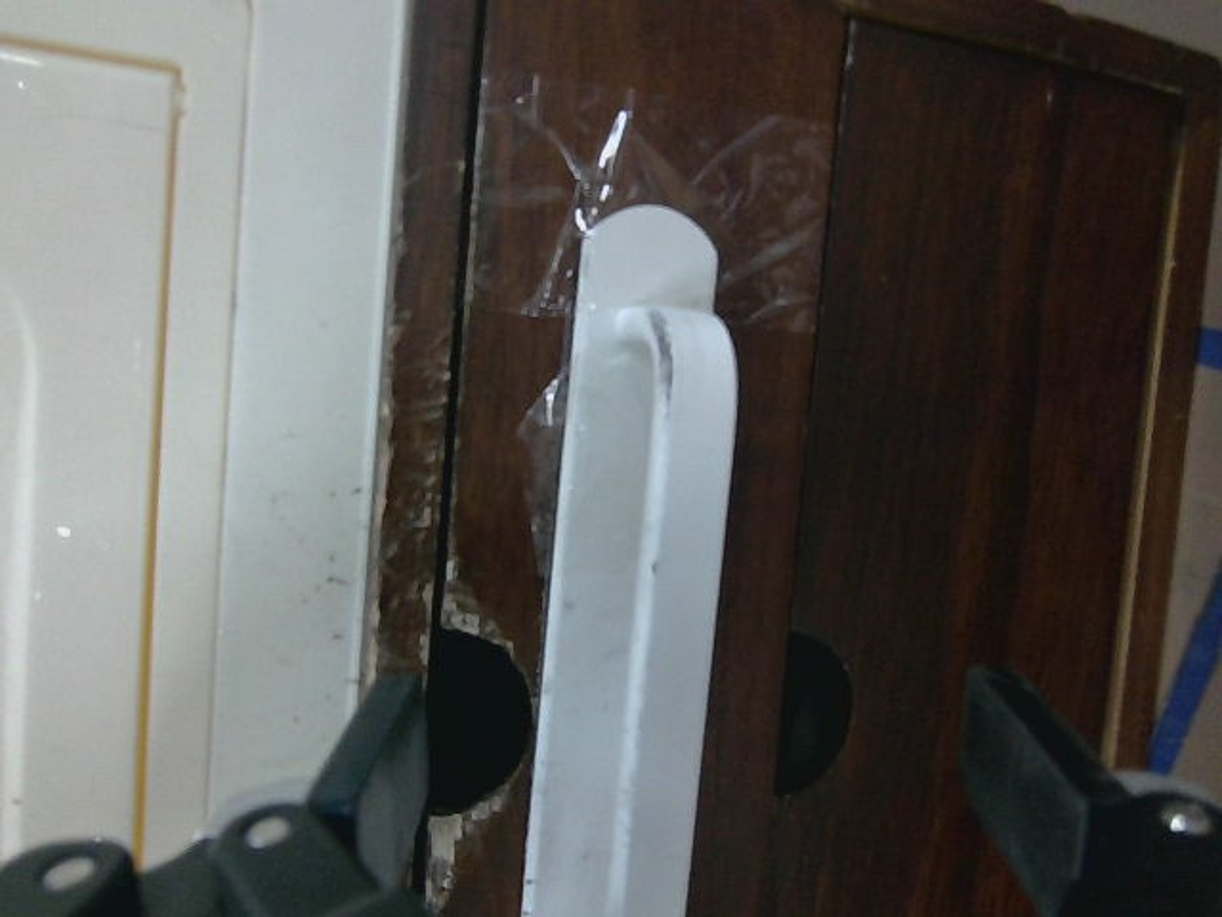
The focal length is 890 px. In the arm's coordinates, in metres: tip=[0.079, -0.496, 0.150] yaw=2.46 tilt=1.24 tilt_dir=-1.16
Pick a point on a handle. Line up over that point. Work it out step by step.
Handle: at (600, 711)
Spot straight below the gripper: (691, 672)
Error right in the image ≈ -0.035 m
Error up in the image ≈ -0.008 m
Image right, in the arm's axes = (cos(yaw), sin(yaw)) = (cos(2.46), sin(2.46)) = (-0.777, 0.630)
Image up, in the arm's axes = (-sin(yaw), cos(yaw)) = (-0.630, -0.777)
Move = error right × image right + error up × image up = -0.035 × (-0.777, 0.630) + (-0.008) × (-0.630, -0.777) = (0.032, -0.016) m
Target = tip + move = (0.079, -0.496) + (0.032, -0.016) = (0.111, -0.512) m
Length of the move = √(0.032² + (-0.016)²) = 0.036 m
Lined up before moving (within 0.02 m)? 0.036 ≥ 0.02, so no
